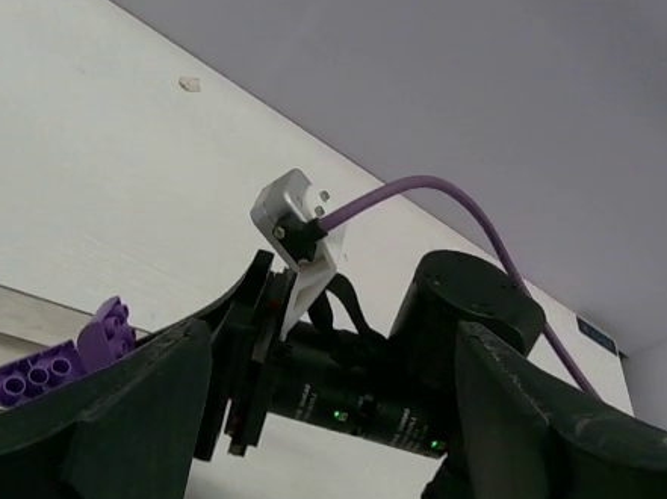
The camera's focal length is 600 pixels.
Q: How far apart are the spot at pixel 534,102 and the spot at pixel 279,112 in real space, point to point? Roughly is fine. Write numbers in words.
A: Three hundred eighteen millimetres
Q: Which of the spot at pixel 645,27 and the spot at pixel 279,112 is the camera farther from?
A: The spot at pixel 279,112
Q: What's the distance between the purple lego at 38,377 and the spot at pixel 271,170? Roughly is fine. Write numbers in words.
A: Three hundred seventy-one millimetres
